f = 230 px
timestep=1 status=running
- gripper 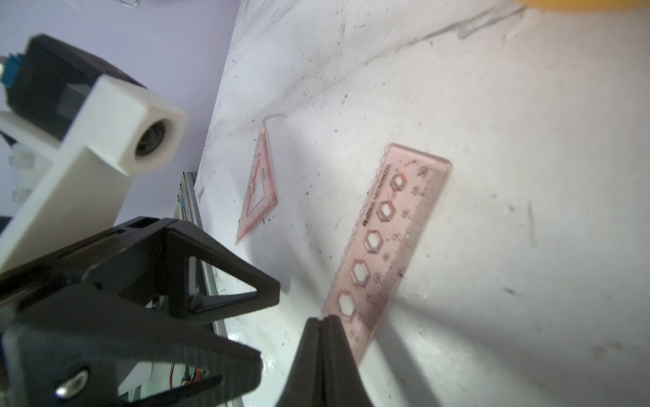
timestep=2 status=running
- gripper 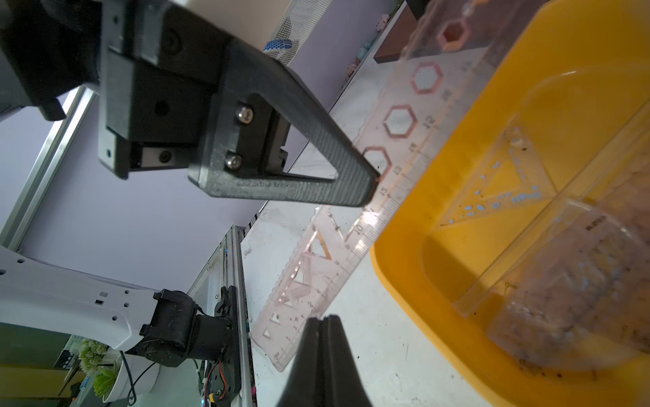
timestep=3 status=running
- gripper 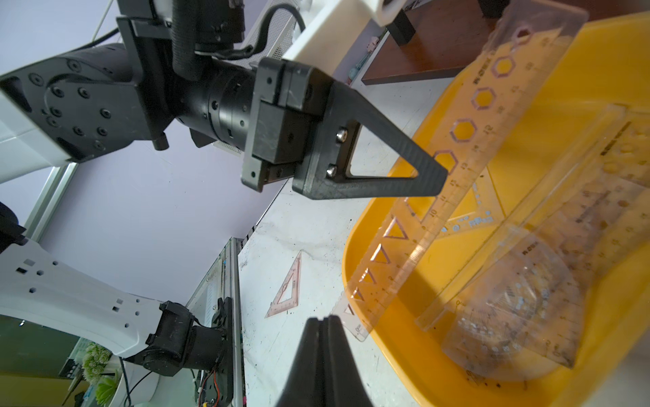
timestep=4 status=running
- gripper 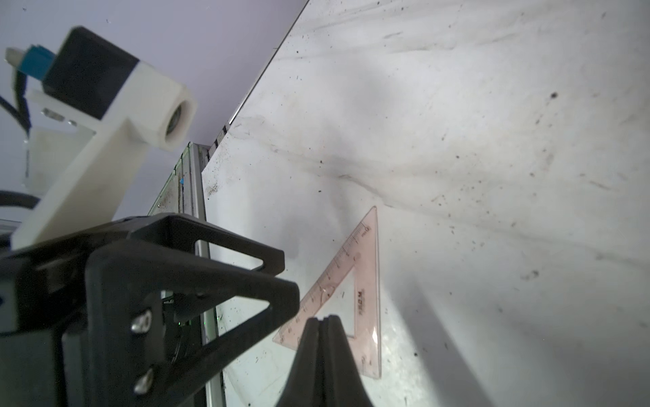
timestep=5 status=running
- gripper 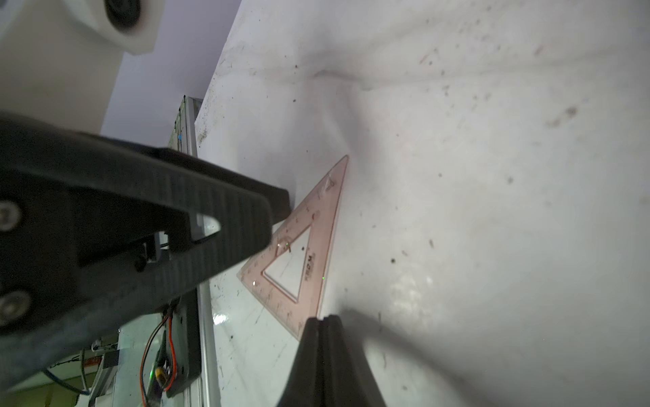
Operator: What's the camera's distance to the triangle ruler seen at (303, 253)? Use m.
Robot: 0.121
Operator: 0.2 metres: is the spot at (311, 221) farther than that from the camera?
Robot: No
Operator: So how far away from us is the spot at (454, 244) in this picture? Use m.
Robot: 0.070
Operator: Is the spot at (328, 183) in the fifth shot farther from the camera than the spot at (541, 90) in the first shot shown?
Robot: Yes
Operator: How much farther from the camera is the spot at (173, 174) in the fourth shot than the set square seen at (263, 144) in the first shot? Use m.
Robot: 0.243
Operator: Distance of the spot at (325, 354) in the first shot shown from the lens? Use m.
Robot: 0.074
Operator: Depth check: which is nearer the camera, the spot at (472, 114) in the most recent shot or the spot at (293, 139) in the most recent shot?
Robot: spot at (472, 114) in the most recent shot
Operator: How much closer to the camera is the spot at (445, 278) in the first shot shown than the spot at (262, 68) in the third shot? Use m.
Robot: 0.032
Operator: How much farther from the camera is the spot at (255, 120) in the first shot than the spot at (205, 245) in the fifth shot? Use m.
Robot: 0.167
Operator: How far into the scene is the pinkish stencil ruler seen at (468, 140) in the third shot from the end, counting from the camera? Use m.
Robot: 0.126
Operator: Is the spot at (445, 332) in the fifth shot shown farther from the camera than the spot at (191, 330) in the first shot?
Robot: No
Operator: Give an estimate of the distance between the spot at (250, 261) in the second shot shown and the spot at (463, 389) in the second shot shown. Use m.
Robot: 0.426
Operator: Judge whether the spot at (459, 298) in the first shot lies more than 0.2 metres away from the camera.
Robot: No
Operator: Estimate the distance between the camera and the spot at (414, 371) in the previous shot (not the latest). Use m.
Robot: 0.109
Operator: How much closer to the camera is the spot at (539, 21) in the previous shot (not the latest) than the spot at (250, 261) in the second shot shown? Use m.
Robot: 0.392
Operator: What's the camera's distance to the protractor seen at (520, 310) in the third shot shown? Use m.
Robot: 0.158
